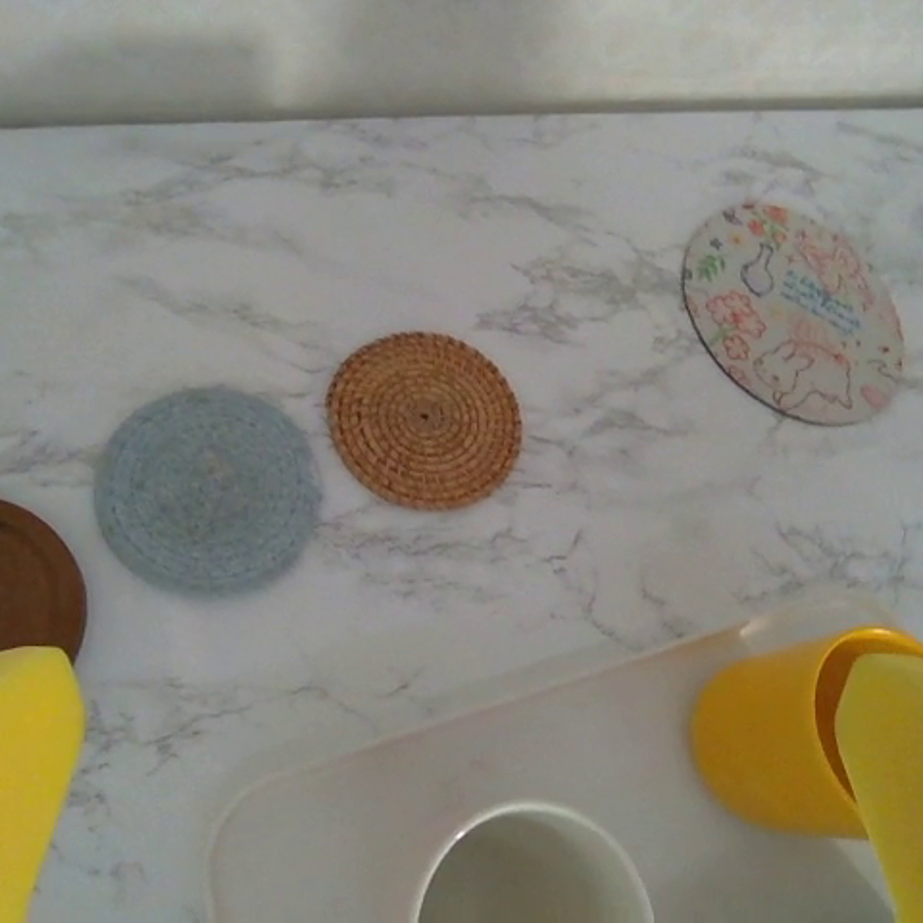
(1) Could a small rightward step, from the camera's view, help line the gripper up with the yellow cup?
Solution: yes
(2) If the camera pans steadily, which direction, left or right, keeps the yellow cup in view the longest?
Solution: right
